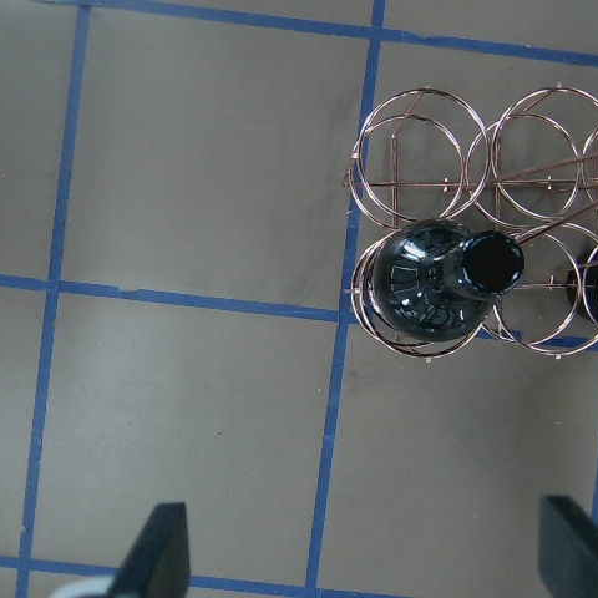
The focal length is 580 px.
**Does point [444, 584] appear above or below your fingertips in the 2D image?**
below

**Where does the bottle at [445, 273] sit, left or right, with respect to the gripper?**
right

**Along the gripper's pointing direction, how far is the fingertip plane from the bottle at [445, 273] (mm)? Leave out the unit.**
103

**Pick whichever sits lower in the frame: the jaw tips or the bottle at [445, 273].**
the jaw tips

